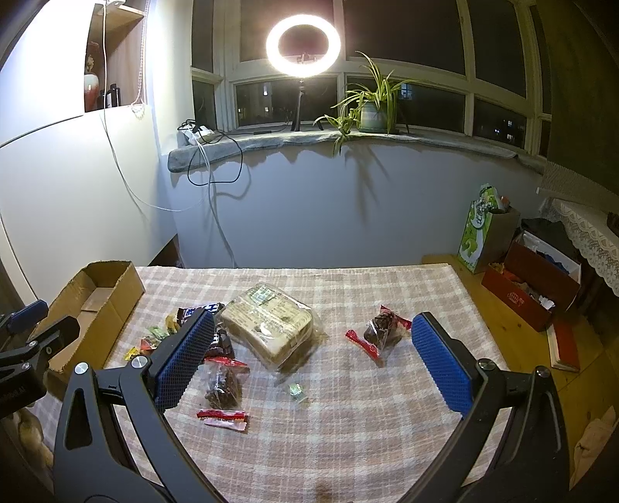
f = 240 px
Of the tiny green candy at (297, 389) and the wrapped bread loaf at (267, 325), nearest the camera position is the tiny green candy.
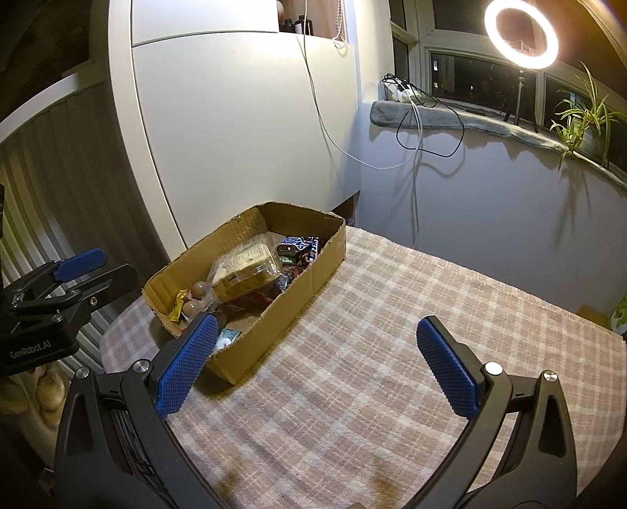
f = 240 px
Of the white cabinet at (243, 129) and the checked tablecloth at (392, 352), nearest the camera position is the checked tablecloth.
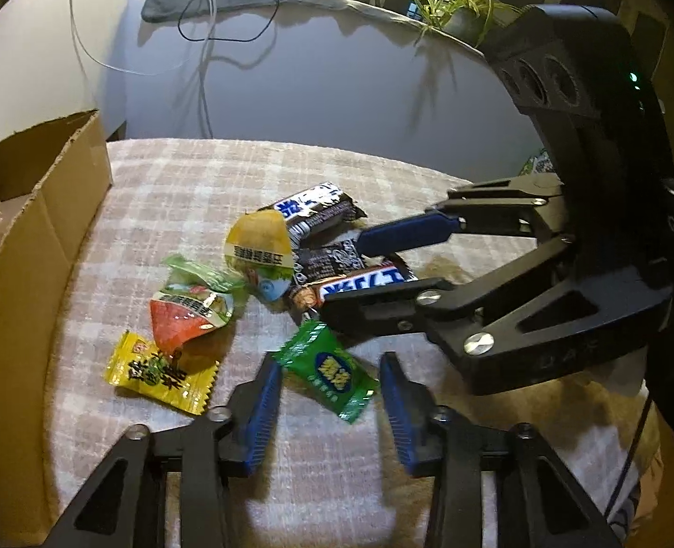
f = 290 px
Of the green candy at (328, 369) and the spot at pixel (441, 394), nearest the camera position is the green candy at (328, 369).
